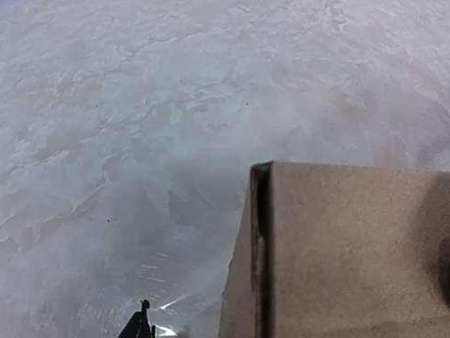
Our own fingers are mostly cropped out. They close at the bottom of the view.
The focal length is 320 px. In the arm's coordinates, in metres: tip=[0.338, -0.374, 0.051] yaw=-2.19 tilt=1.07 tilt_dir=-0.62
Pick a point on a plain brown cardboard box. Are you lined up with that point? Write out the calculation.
Plain brown cardboard box: at (334, 297)
Going straight down, the gripper lands at: (197, 334)
Error right in the picture ≈ 0.021 m
Error up in the picture ≈ -0.006 m, ignoring height (the point only appears above the landing spot because of the viewpoint)
Picture right, in the arm's axes = (cos(yaw), sin(yaw)) = (cos(-2.19), sin(-2.19)) = (-0.580, -0.814)
Picture up, in the arm's axes = (-sin(yaw), cos(yaw)) = (0.814, -0.580)
Move = error right × picture right + error up × picture up = 0.021 × (-0.580, -0.814) + (-0.006) × (0.814, -0.580) = (-0.017, -0.014) m
Goal = tip + move = (0.338, -0.374) + (-0.017, -0.014) = (0.321, -0.388) m
Distance to move = √((-0.017)² + (-0.014)²) = 0.022 m
Lined up (within 0.02 m)? 0.022 ≥ 0.02, so no
